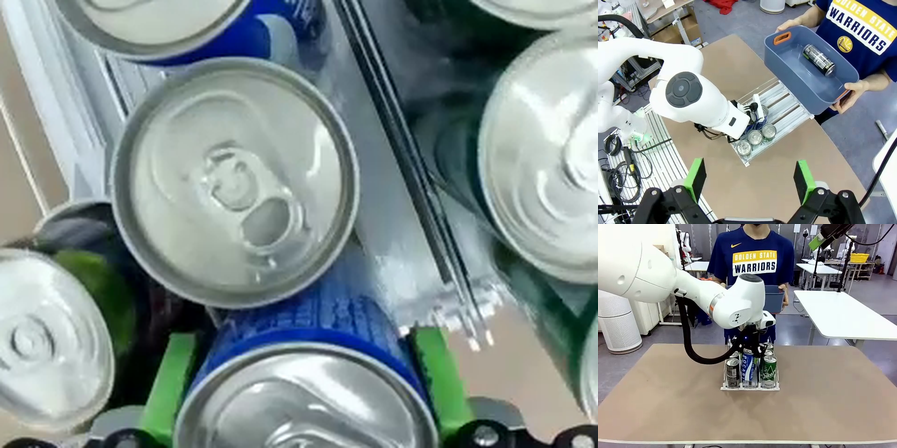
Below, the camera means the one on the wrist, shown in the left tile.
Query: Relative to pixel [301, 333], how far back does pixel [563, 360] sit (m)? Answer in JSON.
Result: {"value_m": 0.031}
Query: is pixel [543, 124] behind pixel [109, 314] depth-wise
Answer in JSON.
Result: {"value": false}
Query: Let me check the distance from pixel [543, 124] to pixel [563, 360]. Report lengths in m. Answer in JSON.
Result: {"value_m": 0.060}
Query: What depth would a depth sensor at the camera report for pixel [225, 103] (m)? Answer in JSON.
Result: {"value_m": 0.127}
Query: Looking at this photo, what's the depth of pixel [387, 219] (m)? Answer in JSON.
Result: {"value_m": 0.268}
